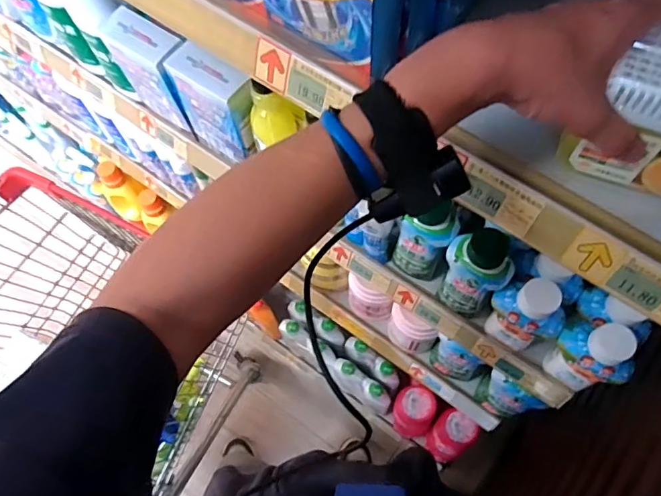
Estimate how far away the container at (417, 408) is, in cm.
122.5
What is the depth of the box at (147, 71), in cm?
70.3
